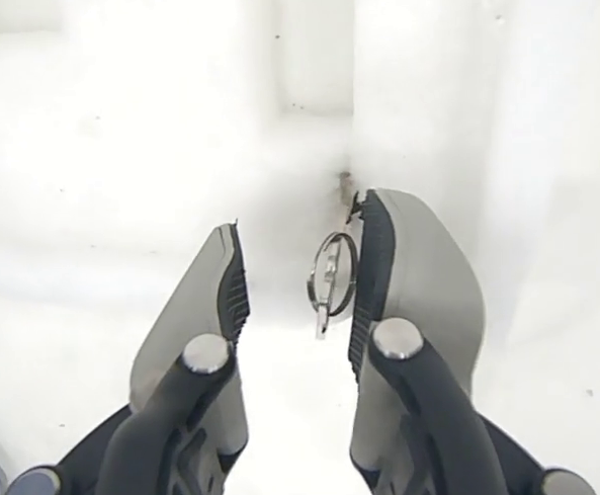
Looking at pixel 407,239 and pixel 435,461, the one further back is pixel 407,239.
The segment joining pixel 228,364 and pixel 435,461 has a length of 0.037 m.
Relative to the camera, pixel 317,339 sits at a depth of 0.199 m.
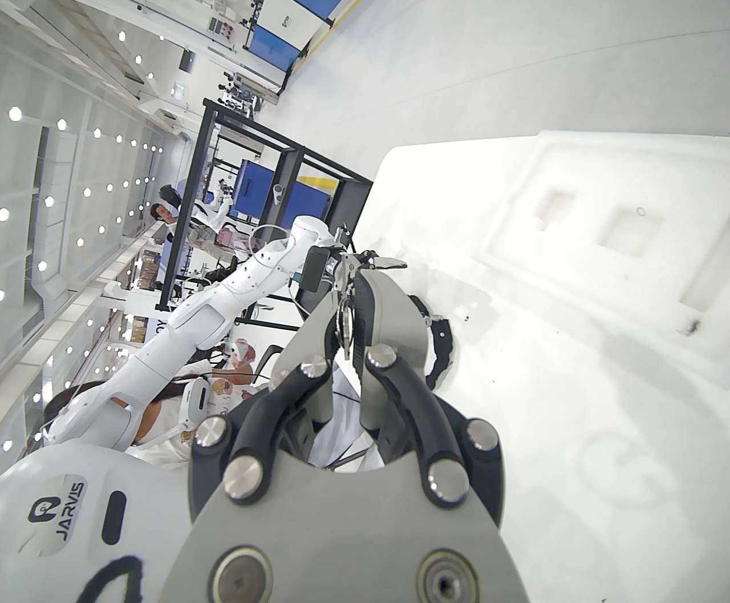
Looking at pixel 562,82 and pixel 592,454, the one further back is pixel 562,82.
The segment joining pixel 562,82 and pixel 592,454 has a length of 1.258 m.
Relative to the camera, pixel 301,75 sits at a depth of 4.443 m.
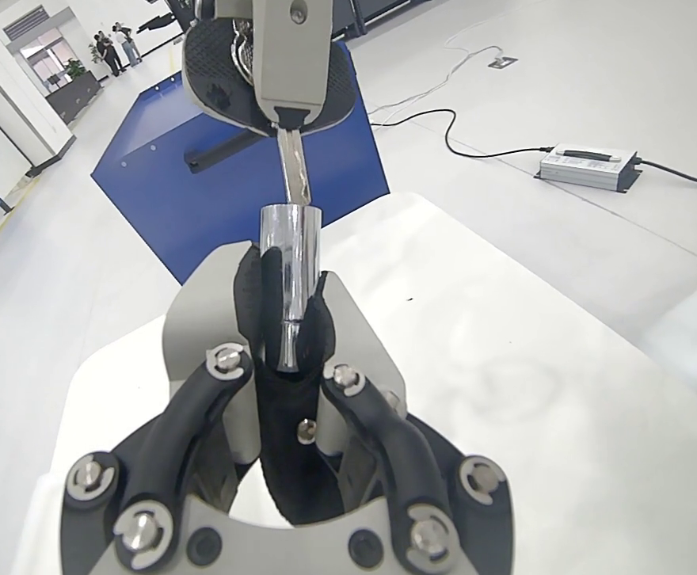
Looking at the key blade at 295,172 and pixel 593,131, the one further back is pixel 593,131.
The segment joining pixel 24,384 and the key blade at 295,172 has a length of 2.126 m.
Relative to the camera, pixel 587,502 sits at a depth of 0.266 m.
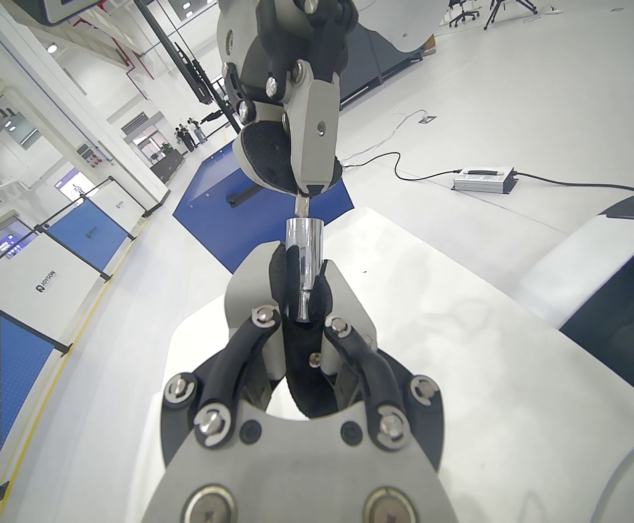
Looking at pixel 503,474 and the lock at 305,246, the one further back is pixel 503,474.
The segment joining the lock at 305,246 and pixel 211,94 has a length of 2.634 m.
Relative to the camera, pixel 411,284 sits at a depth of 0.370 m.
